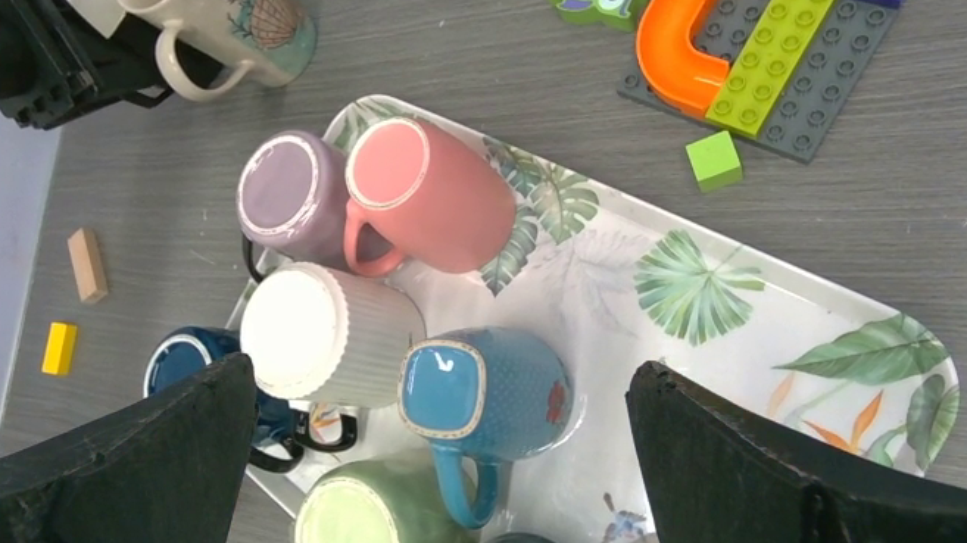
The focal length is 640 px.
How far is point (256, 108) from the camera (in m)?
0.576
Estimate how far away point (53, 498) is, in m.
0.074
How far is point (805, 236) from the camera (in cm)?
36.4
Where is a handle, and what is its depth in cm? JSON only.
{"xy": [177, 77], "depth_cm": 45.6}
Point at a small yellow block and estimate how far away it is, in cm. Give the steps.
Pixel: (64, 333)
Endpoints: (54, 373), (65, 324)
Apparent span = sqrt((65 - 54)^2 + (373 - 324)^2) = 50 px
True span ≈ 4.9 cm
Distance = focal length * true span / apparent span = 640 * 4.9 / 50 = 62.7 cm
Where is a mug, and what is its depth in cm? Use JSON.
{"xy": [484, 377], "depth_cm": 31.6}
